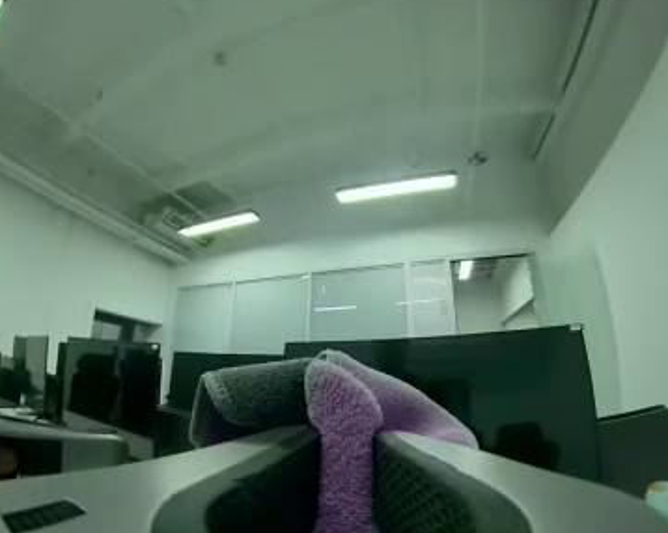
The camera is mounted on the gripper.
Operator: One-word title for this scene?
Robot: Office
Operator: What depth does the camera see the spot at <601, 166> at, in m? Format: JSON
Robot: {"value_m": 1.71}
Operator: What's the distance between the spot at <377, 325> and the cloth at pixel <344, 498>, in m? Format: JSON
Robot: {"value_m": 3.33}
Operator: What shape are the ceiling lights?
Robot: They are long, narrow rectangles.
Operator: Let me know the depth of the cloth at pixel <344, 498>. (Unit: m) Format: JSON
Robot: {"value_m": 0.08}
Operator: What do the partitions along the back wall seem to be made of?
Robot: They seem to be made of glass panels set in a pale frame.
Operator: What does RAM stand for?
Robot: Random access memory
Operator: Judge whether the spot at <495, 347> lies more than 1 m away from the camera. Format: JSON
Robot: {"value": false}
